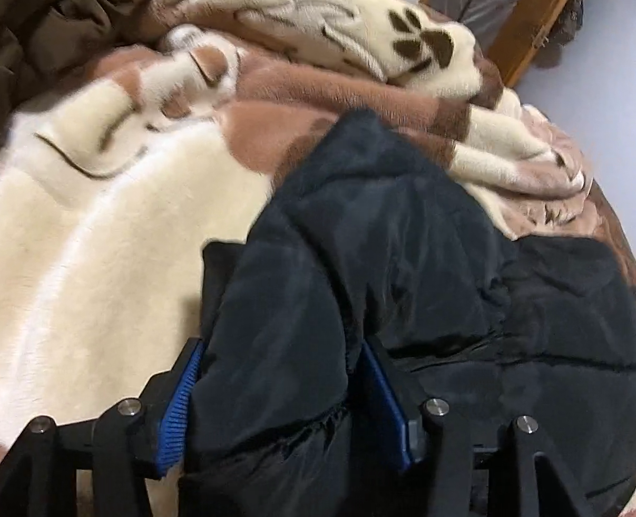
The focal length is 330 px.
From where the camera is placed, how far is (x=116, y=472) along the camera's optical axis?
0.153ft

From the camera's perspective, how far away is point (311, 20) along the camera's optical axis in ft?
1.071

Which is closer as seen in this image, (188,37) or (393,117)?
(188,37)

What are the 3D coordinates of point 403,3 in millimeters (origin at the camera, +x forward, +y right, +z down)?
(375, 148, -391)

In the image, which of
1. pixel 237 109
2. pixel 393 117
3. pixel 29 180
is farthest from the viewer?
pixel 393 117

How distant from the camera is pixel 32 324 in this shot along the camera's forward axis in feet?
0.392

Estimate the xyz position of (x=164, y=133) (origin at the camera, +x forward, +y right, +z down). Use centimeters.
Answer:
(22.8, -12.2, -10.3)

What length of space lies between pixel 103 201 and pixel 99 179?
1.13 inches

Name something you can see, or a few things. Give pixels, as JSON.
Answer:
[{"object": "black quilted puffer jacket", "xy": [389, 265]}]

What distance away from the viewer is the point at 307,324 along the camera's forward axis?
0.108 m

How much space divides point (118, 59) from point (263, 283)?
0.328m

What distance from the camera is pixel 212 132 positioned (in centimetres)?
24.1

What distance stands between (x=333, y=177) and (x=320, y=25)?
12.42 inches

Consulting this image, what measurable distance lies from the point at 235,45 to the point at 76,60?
0.627 feet

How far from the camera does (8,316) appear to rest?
0.115 metres

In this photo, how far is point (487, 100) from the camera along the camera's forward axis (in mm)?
423

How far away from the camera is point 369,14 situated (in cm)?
33.9

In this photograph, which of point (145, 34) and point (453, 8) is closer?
point (145, 34)
